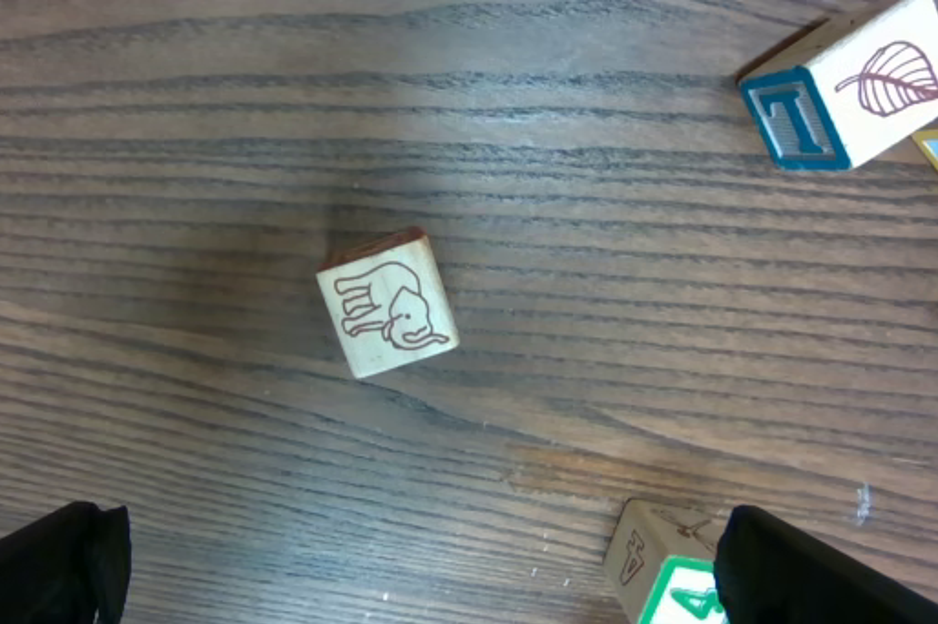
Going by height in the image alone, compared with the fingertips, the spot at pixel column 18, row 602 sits lower.
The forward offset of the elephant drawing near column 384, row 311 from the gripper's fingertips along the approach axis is 7cm.
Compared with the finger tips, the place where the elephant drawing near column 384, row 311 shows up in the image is higher.
